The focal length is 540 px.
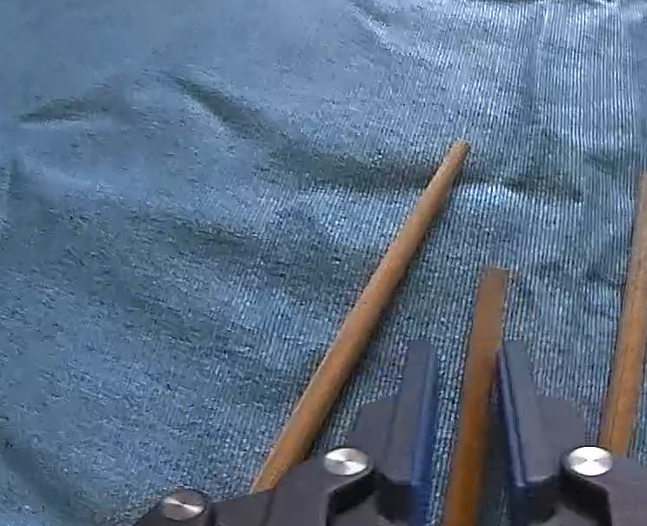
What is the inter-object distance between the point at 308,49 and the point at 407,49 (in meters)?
0.035

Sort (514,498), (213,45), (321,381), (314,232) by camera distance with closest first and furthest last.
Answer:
(514,498)
(321,381)
(314,232)
(213,45)

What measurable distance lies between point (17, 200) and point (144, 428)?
92mm

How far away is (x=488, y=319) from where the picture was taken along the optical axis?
0.424 ft

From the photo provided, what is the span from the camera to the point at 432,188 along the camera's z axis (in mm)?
144

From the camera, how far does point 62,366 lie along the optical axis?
0.452 ft

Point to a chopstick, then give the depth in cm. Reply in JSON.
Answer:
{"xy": [473, 421], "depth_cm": 11.6}

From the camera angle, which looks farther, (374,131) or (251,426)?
(374,131)

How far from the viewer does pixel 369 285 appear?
0.134 m

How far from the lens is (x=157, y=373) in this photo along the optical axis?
134 millimetres

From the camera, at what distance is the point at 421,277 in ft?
0.448

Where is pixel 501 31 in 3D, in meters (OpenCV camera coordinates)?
(0.061, -0.083, 0.171)

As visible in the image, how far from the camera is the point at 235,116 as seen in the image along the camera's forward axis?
0.166m

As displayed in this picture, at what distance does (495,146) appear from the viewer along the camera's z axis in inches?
5.91

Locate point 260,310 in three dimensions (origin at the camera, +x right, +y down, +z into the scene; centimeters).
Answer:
(-1.7, 1.2, 13.8)

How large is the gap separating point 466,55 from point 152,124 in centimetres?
10.9

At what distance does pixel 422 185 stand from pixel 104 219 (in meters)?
0.097

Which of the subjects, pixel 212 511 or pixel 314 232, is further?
pixel 314 232
